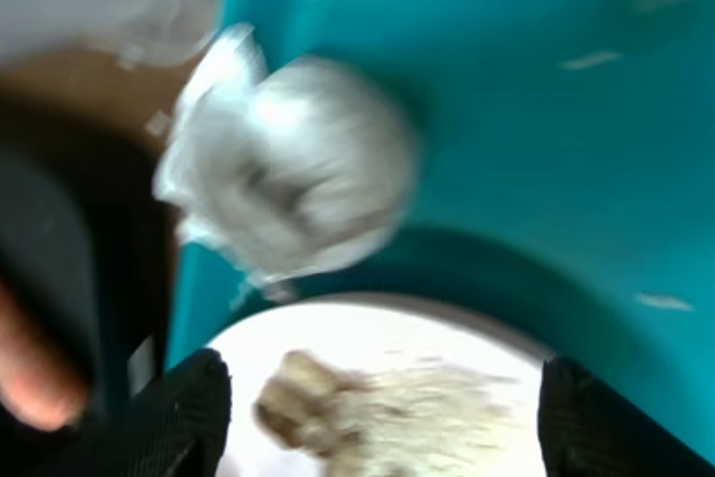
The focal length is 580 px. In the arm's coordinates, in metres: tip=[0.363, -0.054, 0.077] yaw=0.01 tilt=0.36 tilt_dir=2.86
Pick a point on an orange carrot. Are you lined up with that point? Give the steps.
Orange carrot: pixel (40, 388)
Spot straight below the gripper: (478, 203)
Error right in the image ~ -0.177 m
Error up in the image ~ -0.104 m
Image right, in the arm's axes = (cos(yaw), sin(yaw)) = (cos(0.01), sin(0.01)) = (1.000, 0.010)
Image up, in the arm's axes = (-sin(yaw), cos(yaw)) = (-0.010, 1.000)
Move = error right * image right + error up * image up = -0.177 * (1.000, 0.010) + (-0.104) * (-0.010, 1.000) = (-0.176, -0.106) m
Goal = tip + move = (0.363, -0.054) + (-0.176, -0.106) = (0.187, -0.160) m
Length of the move = sqrt((-0.176)**2 + (-0.106)**2) = 0.205 m
Lined up (within 0.02 m)? 0.205 >= 0.02, so no
